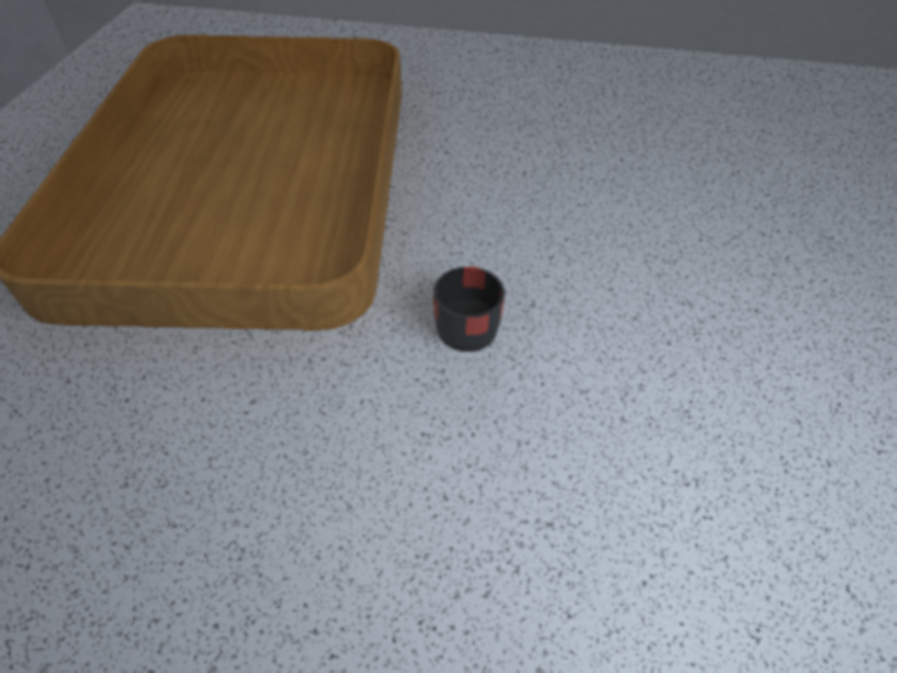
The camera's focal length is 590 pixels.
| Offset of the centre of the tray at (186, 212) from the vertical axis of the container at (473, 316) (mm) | 250 |
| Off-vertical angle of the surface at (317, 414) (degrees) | 90 |
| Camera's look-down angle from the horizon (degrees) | 50 |
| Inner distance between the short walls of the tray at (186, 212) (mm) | 335 |
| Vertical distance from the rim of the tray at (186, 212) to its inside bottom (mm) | 35 |
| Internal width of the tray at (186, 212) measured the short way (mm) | 236 |
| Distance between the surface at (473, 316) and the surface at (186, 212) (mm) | 258 |
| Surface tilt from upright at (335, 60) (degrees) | 0 |
